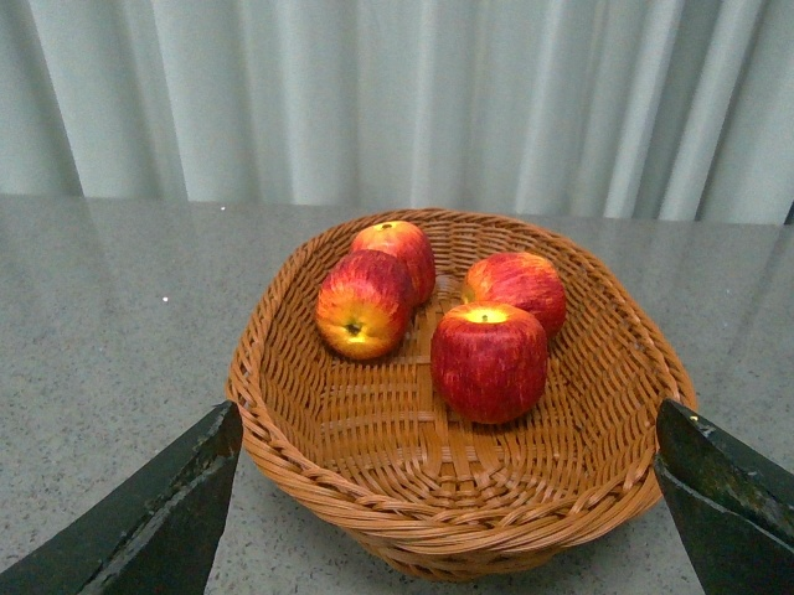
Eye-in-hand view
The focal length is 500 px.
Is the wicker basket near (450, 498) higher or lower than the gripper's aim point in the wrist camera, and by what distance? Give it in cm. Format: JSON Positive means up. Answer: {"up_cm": -13.7}
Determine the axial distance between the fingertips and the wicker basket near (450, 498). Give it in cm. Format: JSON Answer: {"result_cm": 8.7}
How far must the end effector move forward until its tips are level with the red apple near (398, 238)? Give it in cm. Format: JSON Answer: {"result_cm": 27.5}
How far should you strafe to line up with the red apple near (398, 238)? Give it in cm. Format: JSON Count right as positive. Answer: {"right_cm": -0.7}
